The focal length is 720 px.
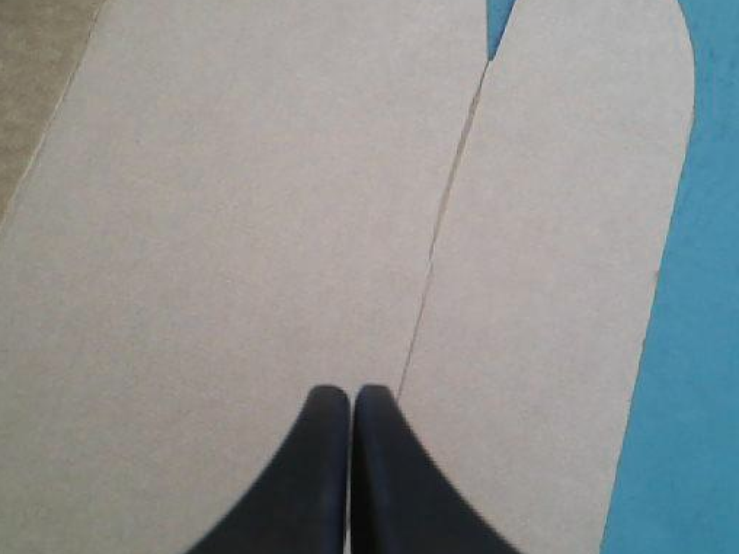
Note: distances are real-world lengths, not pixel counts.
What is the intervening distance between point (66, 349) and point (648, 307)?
25.9 centimetres

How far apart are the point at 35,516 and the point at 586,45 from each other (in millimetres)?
329

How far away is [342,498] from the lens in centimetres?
9.2

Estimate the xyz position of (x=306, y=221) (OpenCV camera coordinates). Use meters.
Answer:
(-0.029, -0.026, 0.330)

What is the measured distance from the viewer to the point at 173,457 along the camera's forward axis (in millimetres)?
305

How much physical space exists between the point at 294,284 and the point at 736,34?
251mm

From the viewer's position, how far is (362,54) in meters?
0.349

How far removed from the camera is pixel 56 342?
312 mm

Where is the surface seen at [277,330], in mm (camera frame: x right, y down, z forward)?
(-41, 24, 319)

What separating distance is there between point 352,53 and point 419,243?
10.1 centimetres

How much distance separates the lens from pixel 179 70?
0.342 meters

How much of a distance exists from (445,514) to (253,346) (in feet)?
0.792

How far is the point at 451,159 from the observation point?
0.340 metres

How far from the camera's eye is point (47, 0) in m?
0.345

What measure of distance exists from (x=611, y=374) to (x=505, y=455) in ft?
0.196

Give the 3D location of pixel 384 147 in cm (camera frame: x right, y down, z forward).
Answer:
(0.7, -6.2, 34.0)

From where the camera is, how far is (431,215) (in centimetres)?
33.4

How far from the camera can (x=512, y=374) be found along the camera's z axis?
32.1cm
